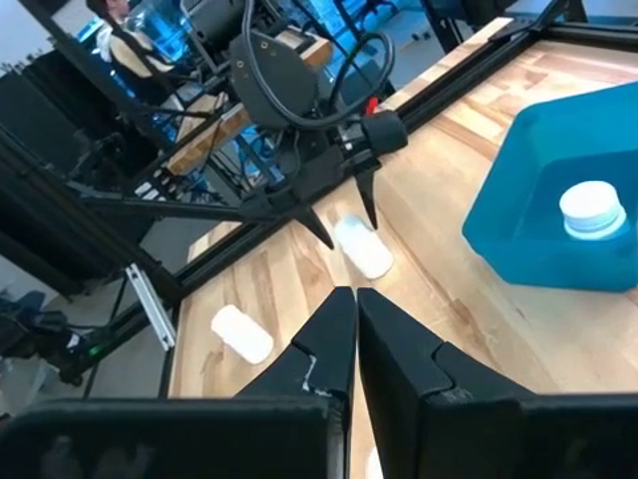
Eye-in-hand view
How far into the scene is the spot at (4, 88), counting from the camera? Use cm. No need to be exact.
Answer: 329 centimeters
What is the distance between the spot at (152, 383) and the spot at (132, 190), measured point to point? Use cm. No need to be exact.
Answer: 136 centimeters
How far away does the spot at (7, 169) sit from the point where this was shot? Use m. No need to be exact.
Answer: 0.60 meters
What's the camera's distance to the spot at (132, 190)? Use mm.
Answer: 1817 millimeters
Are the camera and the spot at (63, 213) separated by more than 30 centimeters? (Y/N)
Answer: Y
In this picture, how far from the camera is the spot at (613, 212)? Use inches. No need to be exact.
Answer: 12 inches
